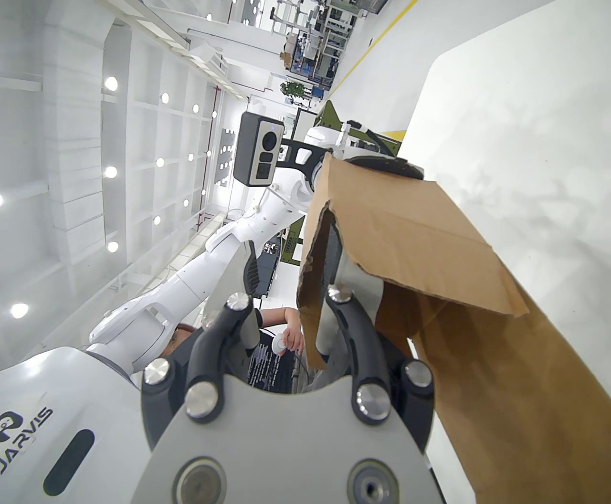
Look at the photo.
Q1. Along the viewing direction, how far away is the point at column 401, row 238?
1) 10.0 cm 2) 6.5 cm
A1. 1) 10.0 cm

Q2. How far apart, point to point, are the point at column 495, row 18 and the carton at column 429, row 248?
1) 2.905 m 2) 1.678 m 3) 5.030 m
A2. 2) 1.678 m

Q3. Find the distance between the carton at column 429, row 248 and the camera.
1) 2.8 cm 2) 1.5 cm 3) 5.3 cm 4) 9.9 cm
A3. 4) 9.9 cm

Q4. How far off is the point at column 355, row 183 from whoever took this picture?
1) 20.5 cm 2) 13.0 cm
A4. 2) 13.0 cm

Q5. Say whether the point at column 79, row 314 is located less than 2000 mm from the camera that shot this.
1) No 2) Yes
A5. 1) No

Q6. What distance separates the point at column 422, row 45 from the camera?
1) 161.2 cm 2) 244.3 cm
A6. 1) 161.2 cm

